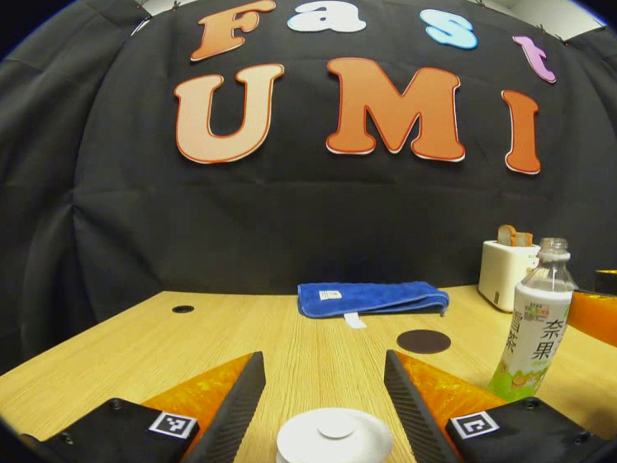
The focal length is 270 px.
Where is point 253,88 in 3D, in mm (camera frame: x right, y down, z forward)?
(-149, -433, 597)

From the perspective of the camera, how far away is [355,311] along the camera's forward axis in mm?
544

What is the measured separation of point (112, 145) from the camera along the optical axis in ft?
1.885

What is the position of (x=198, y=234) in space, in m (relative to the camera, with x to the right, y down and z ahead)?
(-0.291, 0.006, 0.657)

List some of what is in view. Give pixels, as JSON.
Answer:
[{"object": "teacup lid", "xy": [334, 446]}]

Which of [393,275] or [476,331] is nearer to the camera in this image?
[476,331]

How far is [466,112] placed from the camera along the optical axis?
22.30 inches

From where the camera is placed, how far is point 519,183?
56.3 centimetres

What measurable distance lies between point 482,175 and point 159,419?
77.7cm

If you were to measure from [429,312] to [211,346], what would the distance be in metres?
0.452

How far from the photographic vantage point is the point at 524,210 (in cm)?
57.4

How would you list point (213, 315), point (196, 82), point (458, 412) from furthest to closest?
point (196, 82) → point (213, 315) → point (458, 412)

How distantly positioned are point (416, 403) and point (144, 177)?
791 mm

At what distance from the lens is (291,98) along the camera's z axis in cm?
59.9

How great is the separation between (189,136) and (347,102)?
42.3cm

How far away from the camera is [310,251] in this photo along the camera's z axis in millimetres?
663

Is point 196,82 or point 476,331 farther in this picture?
point 196,82

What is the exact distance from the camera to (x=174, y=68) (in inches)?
23.21
